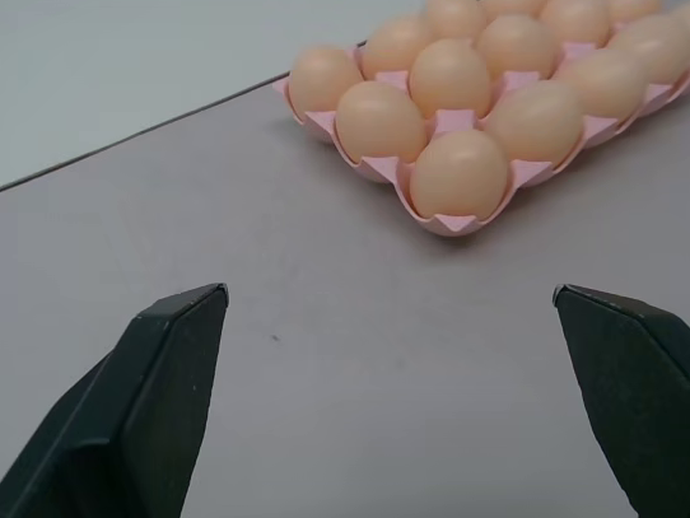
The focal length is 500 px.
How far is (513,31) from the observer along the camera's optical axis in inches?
9.91

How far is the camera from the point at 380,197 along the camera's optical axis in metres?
0.246

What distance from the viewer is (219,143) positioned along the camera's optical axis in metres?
0.276

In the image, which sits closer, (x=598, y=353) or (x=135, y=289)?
(x=598, y=353)

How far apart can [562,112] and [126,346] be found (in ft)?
0.685

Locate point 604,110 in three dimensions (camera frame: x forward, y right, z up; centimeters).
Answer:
(22.9, 11.8, 6.8)

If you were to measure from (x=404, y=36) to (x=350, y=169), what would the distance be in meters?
0.074

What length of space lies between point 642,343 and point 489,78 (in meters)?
0.203

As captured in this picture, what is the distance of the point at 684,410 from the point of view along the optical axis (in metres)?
0.066

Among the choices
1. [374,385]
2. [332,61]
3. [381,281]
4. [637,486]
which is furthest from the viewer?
[332,61]

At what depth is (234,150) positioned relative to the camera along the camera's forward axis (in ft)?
0.888

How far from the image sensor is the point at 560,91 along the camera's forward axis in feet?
0.728

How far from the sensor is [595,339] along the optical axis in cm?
8.9

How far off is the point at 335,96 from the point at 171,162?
0.308 ft

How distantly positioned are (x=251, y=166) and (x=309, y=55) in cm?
6.2

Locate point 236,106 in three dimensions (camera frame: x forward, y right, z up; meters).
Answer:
(0.298, -0.064, 0.090)

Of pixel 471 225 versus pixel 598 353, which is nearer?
pixel 598 353

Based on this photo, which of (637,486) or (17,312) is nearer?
(637,486)

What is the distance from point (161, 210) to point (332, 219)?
83 mm

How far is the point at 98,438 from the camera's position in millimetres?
57

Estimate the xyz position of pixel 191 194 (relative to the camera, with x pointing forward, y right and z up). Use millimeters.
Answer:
(249, -76, 32)

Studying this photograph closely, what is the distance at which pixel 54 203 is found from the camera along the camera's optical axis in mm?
248

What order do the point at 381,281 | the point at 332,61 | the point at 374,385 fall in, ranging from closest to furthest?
1. the point at 374,385
2. the point at 381,281
3. the point at 332,61
